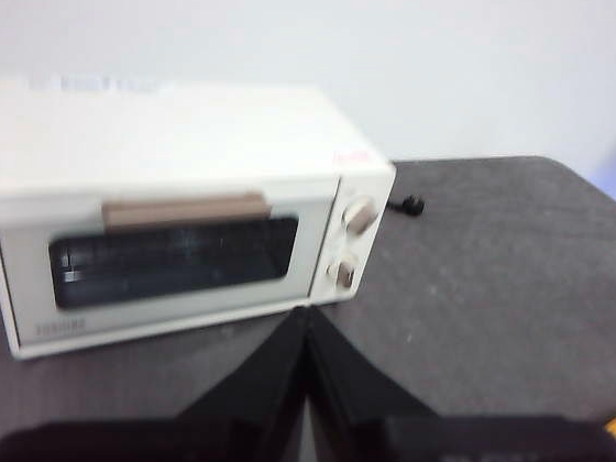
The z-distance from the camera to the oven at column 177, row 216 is forty centimetres.
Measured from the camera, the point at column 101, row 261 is forty-four centimetres away.
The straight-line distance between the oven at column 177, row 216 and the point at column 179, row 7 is forty centimetres.
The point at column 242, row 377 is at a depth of nine centimetres.
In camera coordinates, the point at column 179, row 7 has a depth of sixty-seven centimetres.
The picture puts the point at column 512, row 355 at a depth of sixty-one centimetres.
